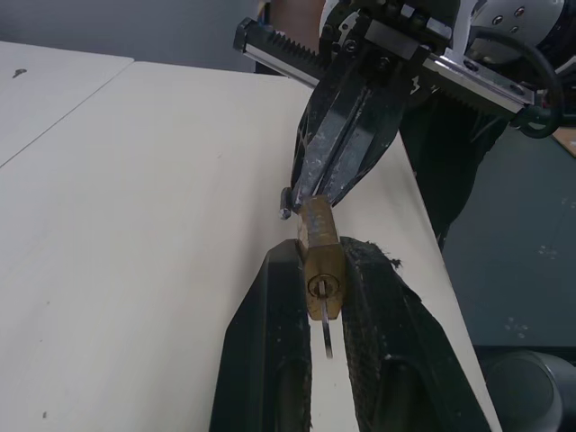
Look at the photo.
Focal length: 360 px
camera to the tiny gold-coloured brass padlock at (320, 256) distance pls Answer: Approximately 86 mm
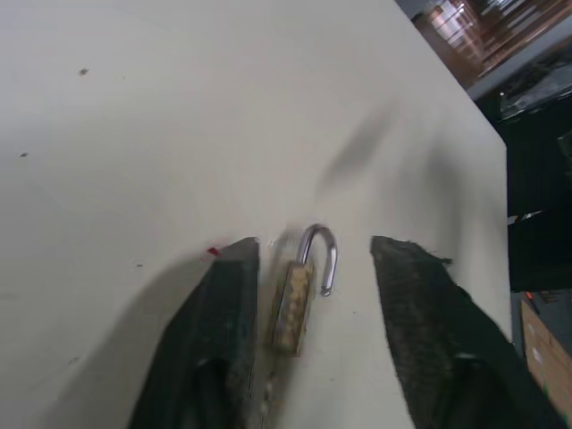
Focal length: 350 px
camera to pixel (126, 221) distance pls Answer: Approximately 102 mm
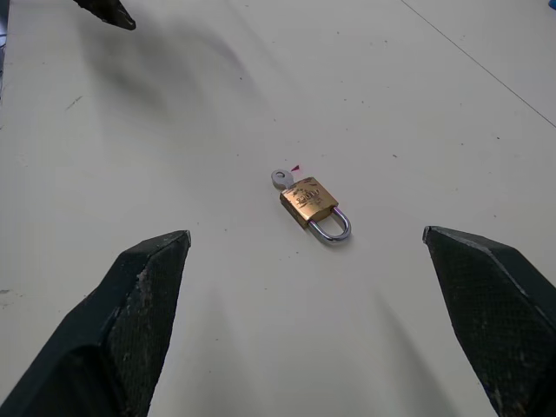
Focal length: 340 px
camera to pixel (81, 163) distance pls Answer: Approximately 189 mm
